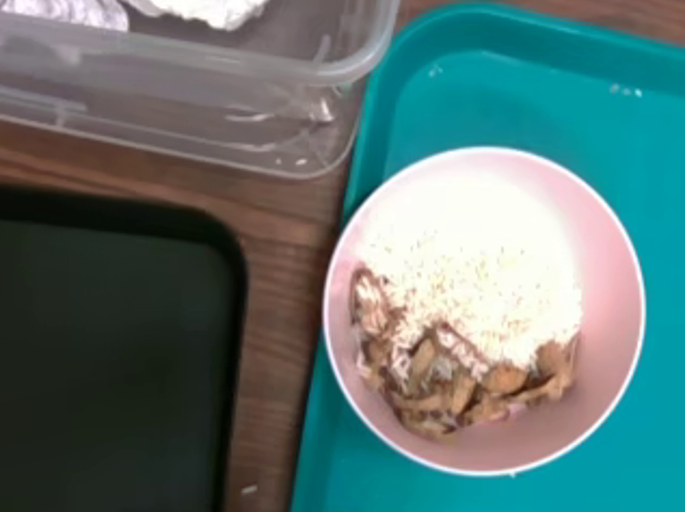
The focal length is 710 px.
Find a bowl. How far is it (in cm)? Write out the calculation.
Pixel: (515, 443)
Edges: (485, 147), (485, 474)
Span in pixels = 474 - 147 = 327 px
Real span ≈ 12.1 cm
Depth = focal length · real span / span in pixels = 710 · 12.1 / 327 = 26.3 cm
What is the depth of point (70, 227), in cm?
28.0
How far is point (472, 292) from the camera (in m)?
0.280
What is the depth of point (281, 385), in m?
0.297
